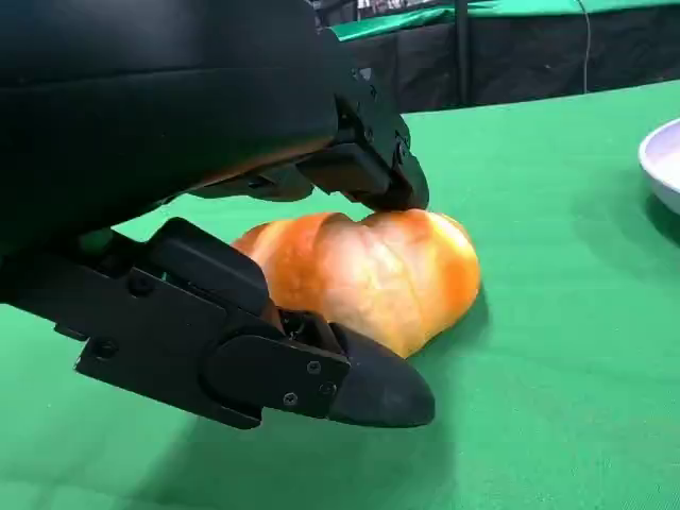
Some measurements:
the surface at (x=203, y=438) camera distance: 14.0 centimeters
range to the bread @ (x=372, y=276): 13.1 centimeters
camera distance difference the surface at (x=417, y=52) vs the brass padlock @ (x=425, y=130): not visible
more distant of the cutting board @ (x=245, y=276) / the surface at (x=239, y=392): no cutting board in view
